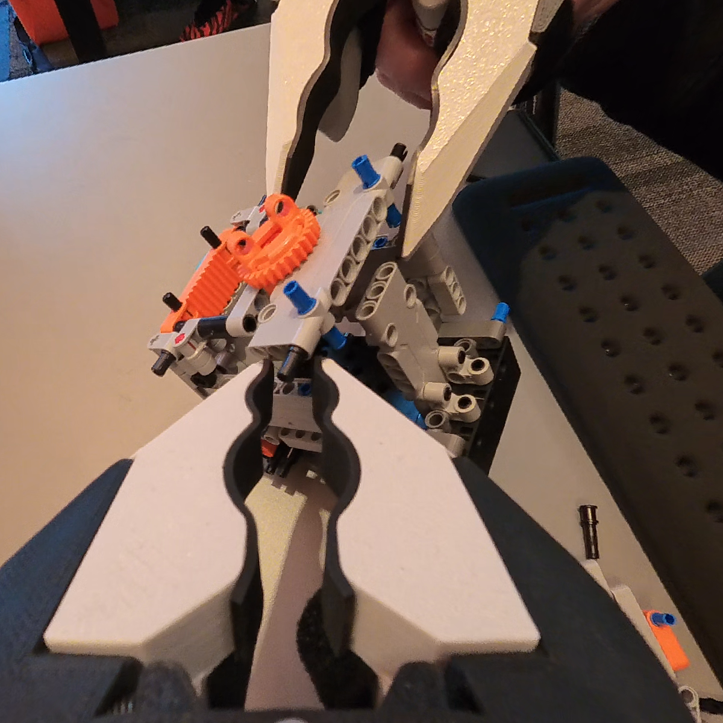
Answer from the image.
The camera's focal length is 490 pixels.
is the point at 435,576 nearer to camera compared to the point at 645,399 Yes.
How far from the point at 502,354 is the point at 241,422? About 4.5 inches.
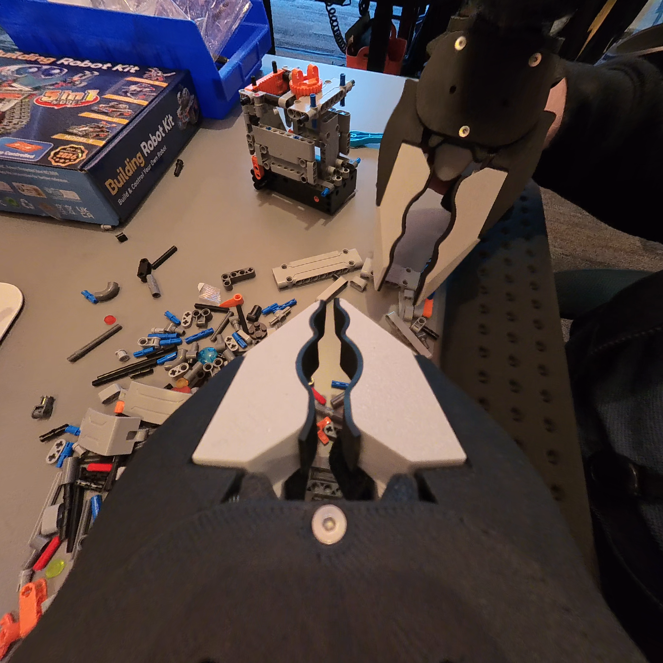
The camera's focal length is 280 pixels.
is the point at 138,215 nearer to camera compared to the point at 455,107 No.
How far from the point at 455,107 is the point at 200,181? About 11.6 inches.
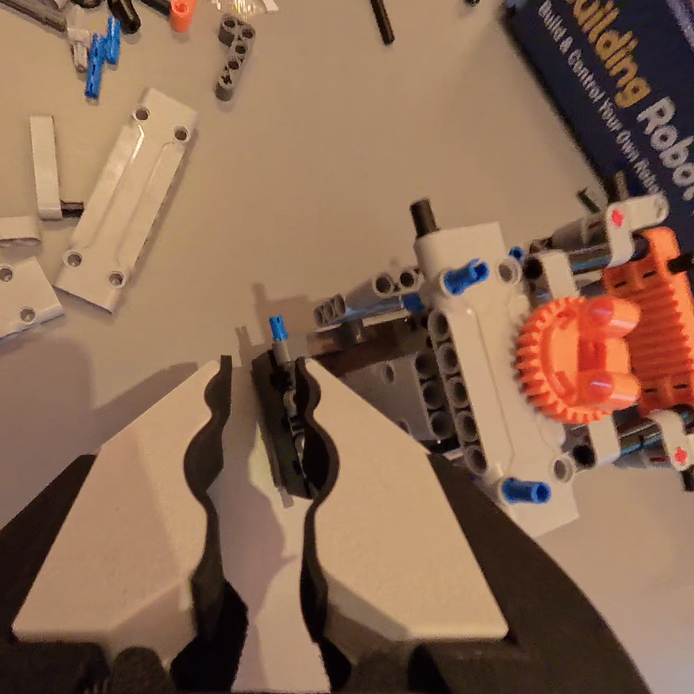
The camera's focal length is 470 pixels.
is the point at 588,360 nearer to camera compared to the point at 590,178 Yes.
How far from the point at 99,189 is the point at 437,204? About 6.0 inches.
